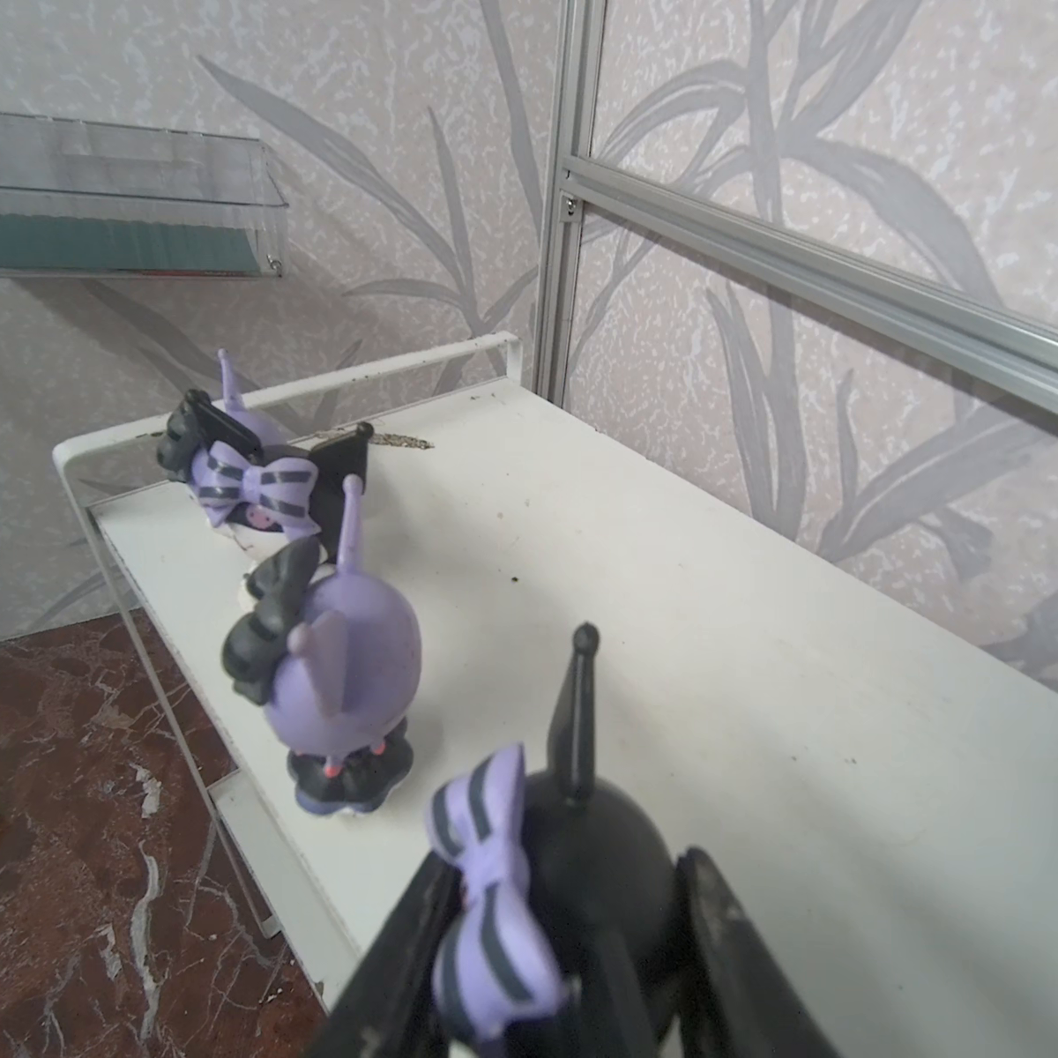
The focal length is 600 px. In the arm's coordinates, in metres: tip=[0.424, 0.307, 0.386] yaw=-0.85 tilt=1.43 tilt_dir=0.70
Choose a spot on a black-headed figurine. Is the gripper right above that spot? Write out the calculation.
Black-headed figurine: pixel (606, 816)
Going straight down, the gripper lands at: (552, 873)
Gap right in the picture ≈ 0.005 m
Gap up in the picture ≈ -0.002 m
Picture right, in the arm's axes = (cos(yaw), sin(yaw)) = (cos(-0.85), sin(-0.85)) = (0.660, -0.751)
Picture up, in the arm's axes = (-sin(yaw), cos(yaw)) = (0.751, 0.660)
Move = gap right · picture right + gap up · picture up = 0.005 · (0.660, -0.751) + (-0.002) · (0.751, 0.660) = (0.002, -0.005) m
Target = tip + move = (0.424, 0.307) + (0.002, -0.005) = (0.426, 0.302) m
Length of the move = √(0.002² + (-0.005)²) = 0.005 m
Lined up (within 0.02 m)? 0.005 < 0.02, so yes
